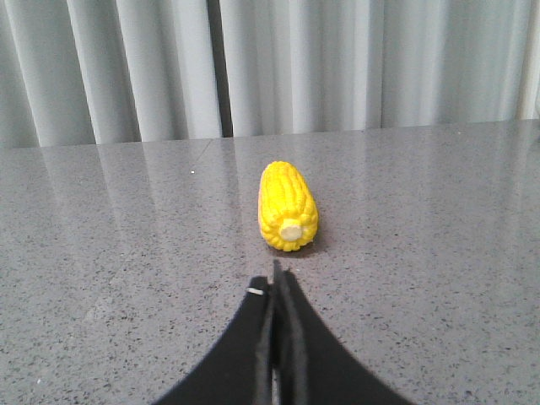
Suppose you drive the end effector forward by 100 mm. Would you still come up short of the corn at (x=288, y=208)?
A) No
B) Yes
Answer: B)
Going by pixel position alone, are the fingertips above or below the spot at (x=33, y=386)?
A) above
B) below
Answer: A)
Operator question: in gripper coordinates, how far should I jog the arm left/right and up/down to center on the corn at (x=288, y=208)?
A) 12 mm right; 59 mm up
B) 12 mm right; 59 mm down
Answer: B)
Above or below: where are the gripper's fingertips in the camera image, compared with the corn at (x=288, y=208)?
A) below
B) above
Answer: A)
